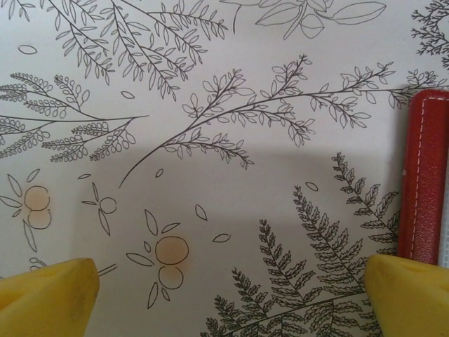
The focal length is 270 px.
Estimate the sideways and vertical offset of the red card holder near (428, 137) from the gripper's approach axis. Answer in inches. The alignment correction needed for the red card holder near (428, 137) in the gripper's own frame is 2.7 in to the right and 1.6 in up.
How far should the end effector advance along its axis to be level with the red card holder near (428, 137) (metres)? The gripper's remaining advance to be level with the red card holder near (428, 137) is 0.021 m.
